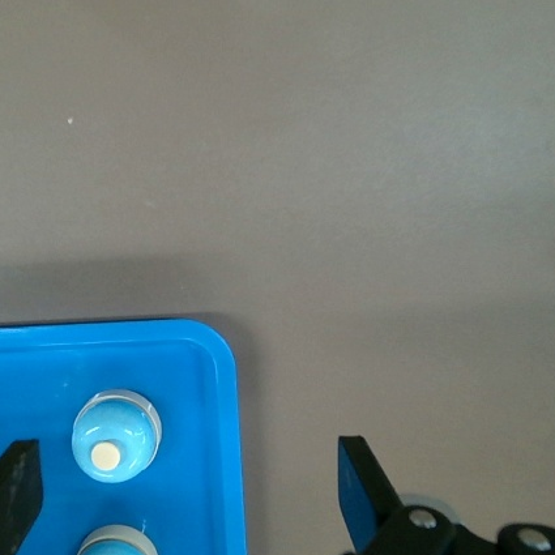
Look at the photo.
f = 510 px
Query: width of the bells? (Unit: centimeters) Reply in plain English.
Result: Approximately 6.2 centimetres.
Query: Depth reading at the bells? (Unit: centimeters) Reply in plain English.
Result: Depth: 34.5 centimetres.
